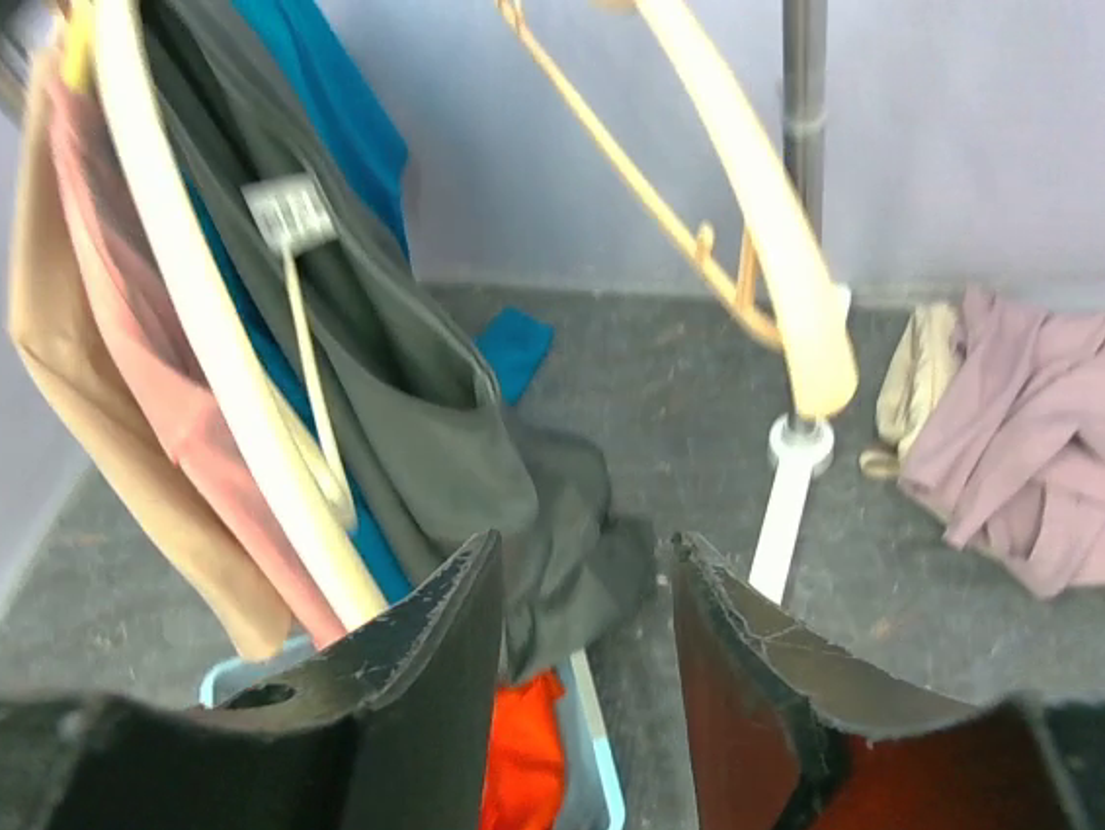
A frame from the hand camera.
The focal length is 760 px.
| less depth (the white label seen at column 289, row 206 vs the mauve garment seen at column 1061, row 457) | The white label. |
| the white label seen at column 289, row 206 width (real) | 28 mm. |
